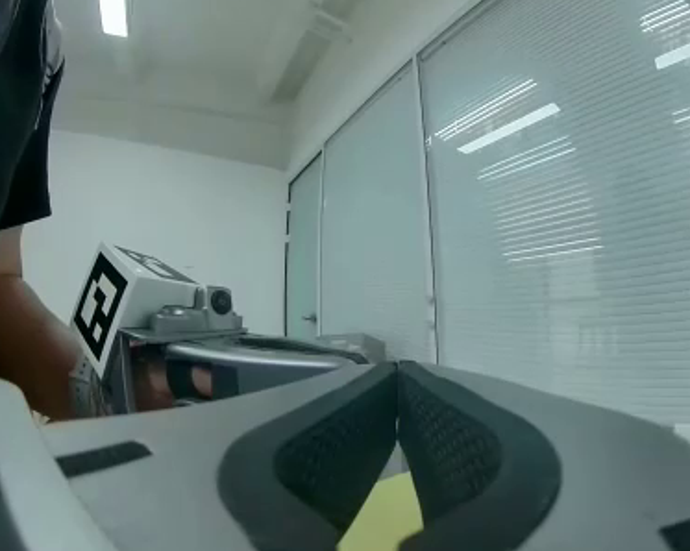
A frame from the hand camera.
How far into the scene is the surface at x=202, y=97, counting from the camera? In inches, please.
93.1 in

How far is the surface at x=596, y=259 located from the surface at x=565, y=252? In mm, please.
86 mm

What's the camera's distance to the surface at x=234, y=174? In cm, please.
252.1 cm

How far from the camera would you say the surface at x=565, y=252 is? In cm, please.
59.5 cm

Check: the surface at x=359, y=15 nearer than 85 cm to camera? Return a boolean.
false

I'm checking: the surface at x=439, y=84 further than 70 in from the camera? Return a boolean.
false

